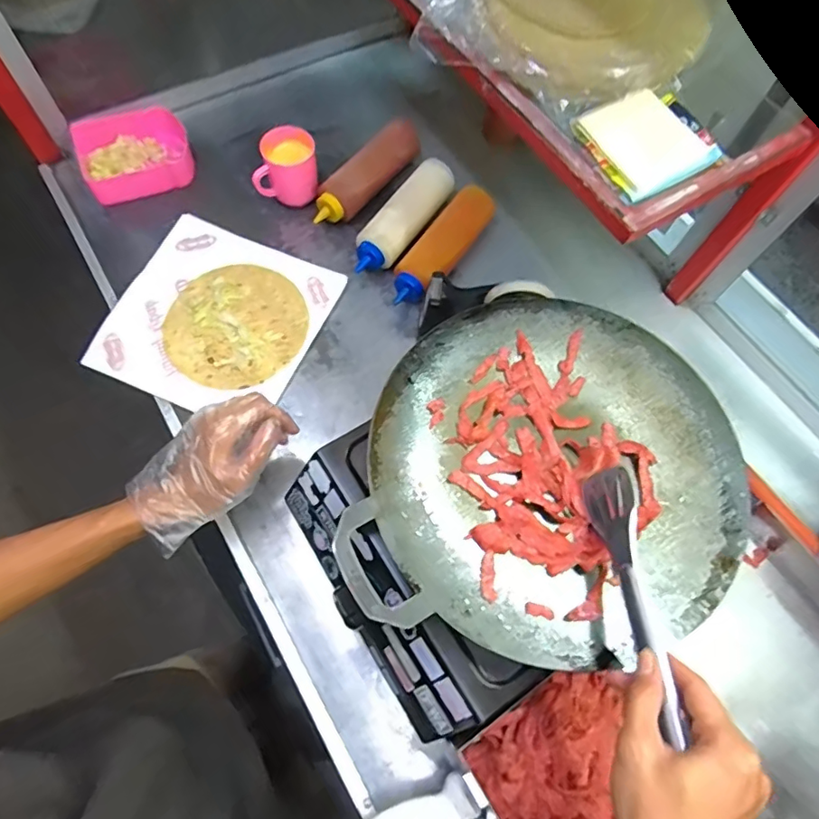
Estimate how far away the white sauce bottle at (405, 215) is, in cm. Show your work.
Edge pixels: (447, 166), (356, 271)
Physical span ≈ 19.4 cm
Span in the image = √((447 - 356)² + (271 - 166)²) = 139 px
Focal length ≈ 530 px
Distance = focal length × physical span / span in the image = 530 × 19.4 / 139 = 74.0 cm
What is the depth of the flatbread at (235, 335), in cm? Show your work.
Edge pixels: (161, 327), (309, 327)
Physical span ≈ 19.1 cm
Span in the image = 309 - 161 = 148 px
Distance = focal length × physical span / span in the image = 530 × 19.1 / 148 = 68.4 cm
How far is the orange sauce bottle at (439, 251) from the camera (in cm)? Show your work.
Edge pixels: (487, 193), (395, 303)
Physical span ≈ 19.8 cm
Span in the image = √((487 - 395)² + (303 - 193)²) = 143 px
Distance = focal length × physical span / span in the image = 530 × 19.8 / 143 = 73.4 cm
